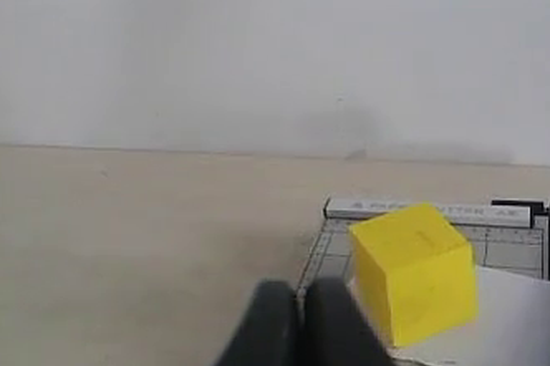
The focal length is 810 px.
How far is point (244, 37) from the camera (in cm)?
82.0
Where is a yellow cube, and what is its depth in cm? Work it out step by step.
Position in the image: (414, 274)
Endpoints: (396, 210), (434, 334)
Apparent span = √((434 − 396)² + (334 − 210)²) = 130 px
Physical span ≈ 8.6 cm
Depth = focal length × physical span / apparent span = 810 × 8.6 / 130 = 53.6 cm
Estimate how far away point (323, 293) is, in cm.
11.1
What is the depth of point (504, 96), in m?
0.77
